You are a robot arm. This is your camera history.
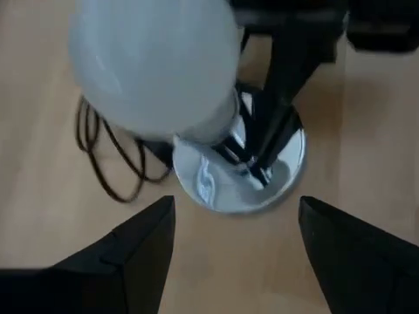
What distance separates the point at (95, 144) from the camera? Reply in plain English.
The depth at the point at (95, 144) is 0.266 metres.
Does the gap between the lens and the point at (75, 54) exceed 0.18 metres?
Nope
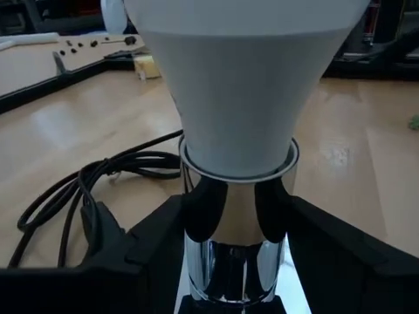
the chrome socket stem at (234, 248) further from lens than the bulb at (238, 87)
Yep
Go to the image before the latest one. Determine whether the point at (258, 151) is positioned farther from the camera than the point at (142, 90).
Yep
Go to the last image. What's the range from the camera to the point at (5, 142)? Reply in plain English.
Along the camera's viewing axis, the point at (5, 142) is 0.319 metres out.
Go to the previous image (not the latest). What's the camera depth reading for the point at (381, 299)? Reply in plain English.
From where the picture was taken, the point at (381, 299) is about 0.061 metres away.
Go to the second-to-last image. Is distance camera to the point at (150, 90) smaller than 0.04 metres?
Nope
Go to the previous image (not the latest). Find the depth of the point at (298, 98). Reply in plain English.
The camera sees the point at (298, 98) at a depth of 0.207 metres.
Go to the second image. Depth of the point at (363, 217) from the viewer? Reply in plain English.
The image puts the point at (363, 217) at a depth of 0.182 metres.
